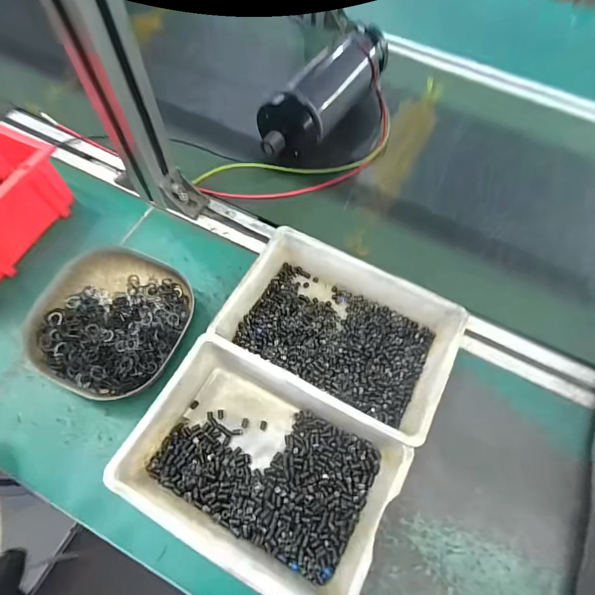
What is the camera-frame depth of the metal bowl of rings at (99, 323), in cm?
37.3
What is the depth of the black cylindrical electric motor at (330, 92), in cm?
49.1
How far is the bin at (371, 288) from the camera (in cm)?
36.0
